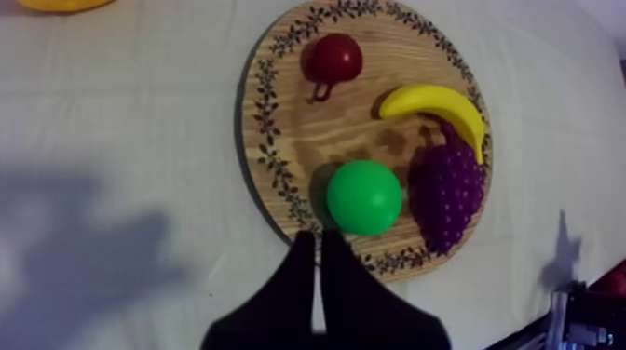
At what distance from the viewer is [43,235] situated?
0.245 metres

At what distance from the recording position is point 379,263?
1.161 feet

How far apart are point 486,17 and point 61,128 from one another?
2.087 feet

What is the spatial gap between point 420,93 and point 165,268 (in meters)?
0.312

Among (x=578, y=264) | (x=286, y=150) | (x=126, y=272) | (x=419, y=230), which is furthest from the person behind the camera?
(x=578, y=264)

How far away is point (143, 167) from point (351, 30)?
0.899 feet

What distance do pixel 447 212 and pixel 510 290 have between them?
204 mm

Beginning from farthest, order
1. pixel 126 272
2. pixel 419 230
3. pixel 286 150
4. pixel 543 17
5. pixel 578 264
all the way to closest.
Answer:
1. pixel 543 17
2. pixel 578 264
3. pixel 419 230
4. pixel 286 150
5. pixel 126 272

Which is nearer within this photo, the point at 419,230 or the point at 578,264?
the point at 419,230

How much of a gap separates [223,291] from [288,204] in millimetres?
100

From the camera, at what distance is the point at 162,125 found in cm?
30.4

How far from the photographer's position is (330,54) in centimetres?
33.4

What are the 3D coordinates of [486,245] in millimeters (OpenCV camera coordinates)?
(230, 89, 430)

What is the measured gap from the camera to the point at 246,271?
0.312 metres

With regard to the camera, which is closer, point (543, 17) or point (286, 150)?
point (286, 150)

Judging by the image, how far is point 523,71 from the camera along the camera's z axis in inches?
21.38

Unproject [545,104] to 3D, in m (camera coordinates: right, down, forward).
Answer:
(0.429, -0.135, 0.553)

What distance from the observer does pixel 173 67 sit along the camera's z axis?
315 mm

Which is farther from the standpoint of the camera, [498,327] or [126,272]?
[498,327]

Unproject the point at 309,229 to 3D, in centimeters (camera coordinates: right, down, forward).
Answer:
(-0.3, 4.8, 33.4)

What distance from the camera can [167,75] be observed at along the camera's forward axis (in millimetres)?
311

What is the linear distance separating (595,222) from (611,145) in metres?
0.258

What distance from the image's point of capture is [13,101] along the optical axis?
245 millimetres
